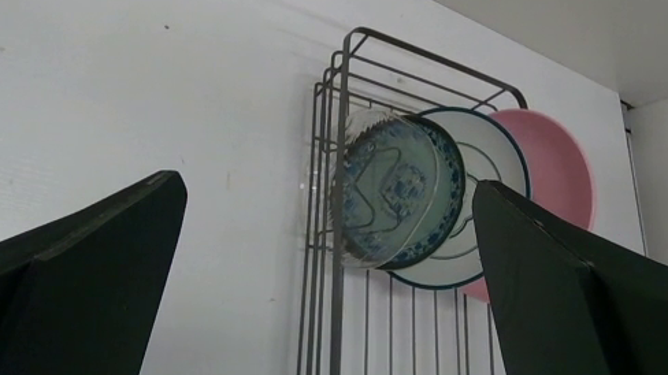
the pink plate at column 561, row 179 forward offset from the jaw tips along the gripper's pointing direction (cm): 20.7
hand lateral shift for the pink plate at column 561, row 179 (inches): right 8.3
